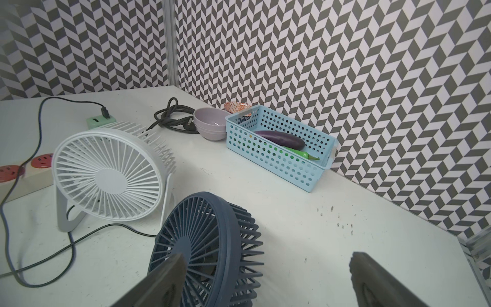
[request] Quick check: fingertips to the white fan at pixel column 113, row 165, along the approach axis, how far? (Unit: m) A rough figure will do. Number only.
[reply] 0.14
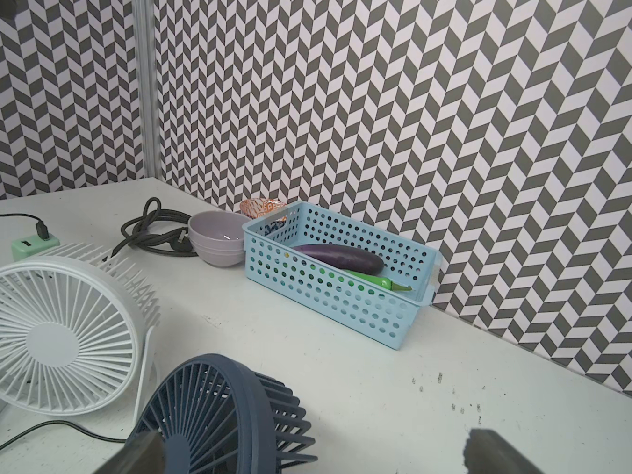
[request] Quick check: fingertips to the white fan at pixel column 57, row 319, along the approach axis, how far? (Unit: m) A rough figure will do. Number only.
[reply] 0.14
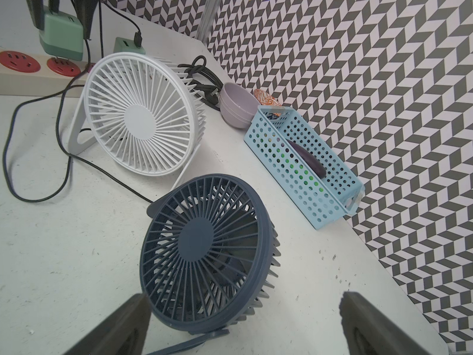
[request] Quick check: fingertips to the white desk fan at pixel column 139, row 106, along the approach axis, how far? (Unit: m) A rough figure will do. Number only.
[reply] 0.17
